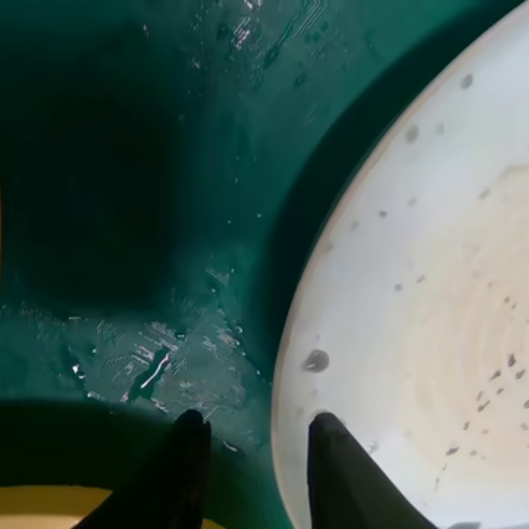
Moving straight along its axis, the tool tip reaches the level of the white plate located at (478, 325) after 3.6 centimetres.
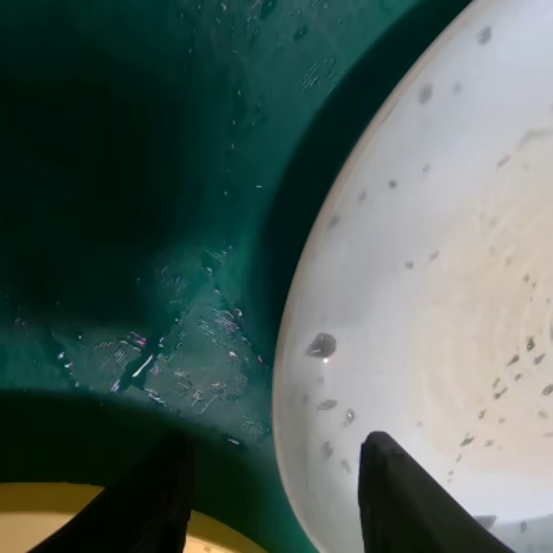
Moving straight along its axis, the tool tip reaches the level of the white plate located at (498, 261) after 3.7 centimetres.
